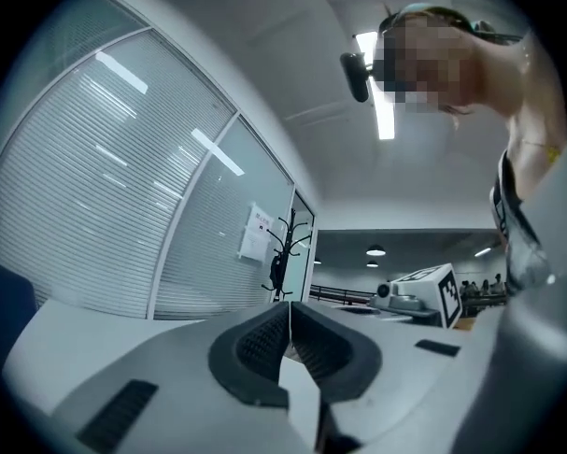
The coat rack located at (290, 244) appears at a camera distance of 4 feet.
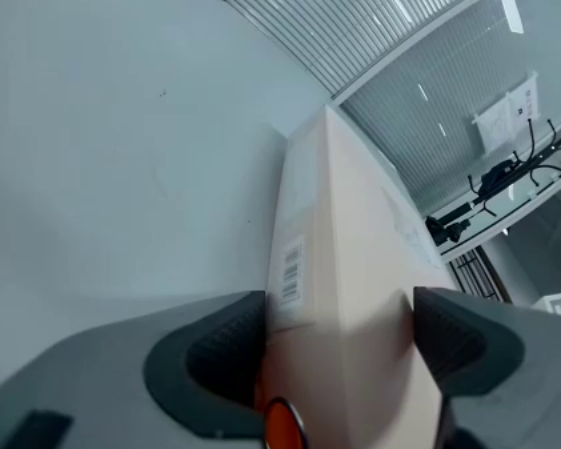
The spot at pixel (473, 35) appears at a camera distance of 1 foot.
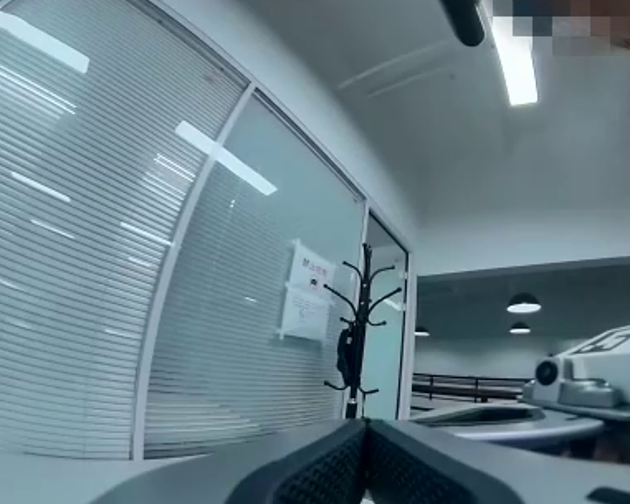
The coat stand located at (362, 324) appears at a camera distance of 4 feet.
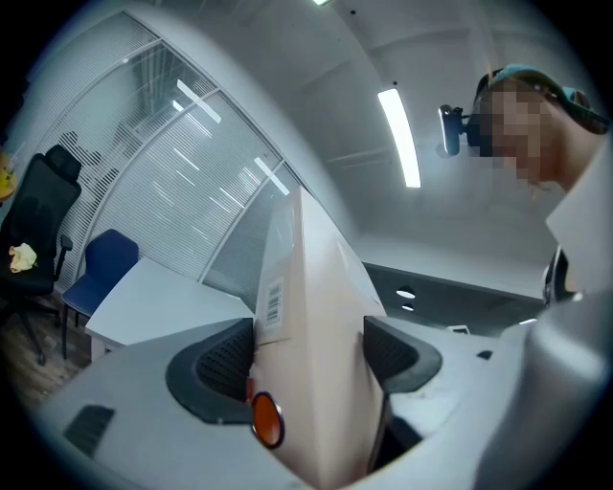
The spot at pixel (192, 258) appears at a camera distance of 4 feet.
